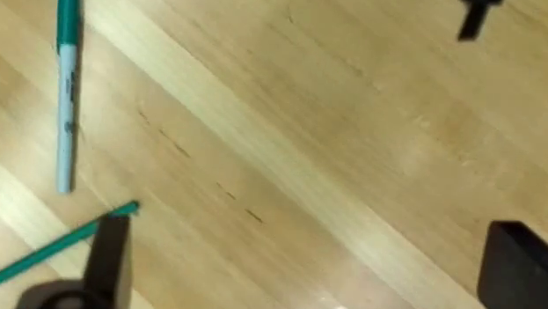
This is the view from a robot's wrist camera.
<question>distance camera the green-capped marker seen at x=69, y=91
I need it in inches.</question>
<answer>Looking through the camera, the green-capped marker seen at x=69, y=91 is about 15.4 inches away.</answer>
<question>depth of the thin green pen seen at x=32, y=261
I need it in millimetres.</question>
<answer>The depth of the thin green pen seen at x=32, y=261 is 392 millimetres.</answer>
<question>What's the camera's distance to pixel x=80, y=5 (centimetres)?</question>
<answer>Pixel x=80, y=5 lies at roughly 39.9 centimetres from the camera.</answer>
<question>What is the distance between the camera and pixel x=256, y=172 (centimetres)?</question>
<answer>Pixel x=256, y=172 lies at roughly 39.3 centimetres from the camera.</answer>
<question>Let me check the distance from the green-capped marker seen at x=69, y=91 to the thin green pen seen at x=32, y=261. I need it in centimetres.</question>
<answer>The real-world distance between the green-capped marker seen at x=69, y=91 and the thin green pen seen at x=32, y=261 is approximately 10.9 centimetres.</answer>
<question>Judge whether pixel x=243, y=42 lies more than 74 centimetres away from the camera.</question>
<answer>No.</answer>
